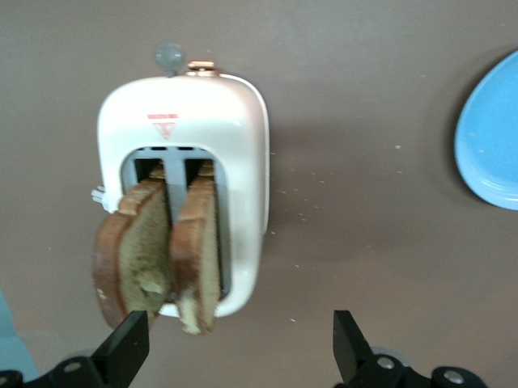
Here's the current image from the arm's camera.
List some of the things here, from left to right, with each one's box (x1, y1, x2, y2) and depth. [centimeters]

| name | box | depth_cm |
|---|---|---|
| white toaster | [92, 44, 270, 316] | 23.1 |
| bread slice | [93, 174, 172, 327] | 21.7 |
| bread slice | [170, 162, 220, 335] | 21.2 |
| light blue object | [455, 52, 518, 210] | 37.2 |

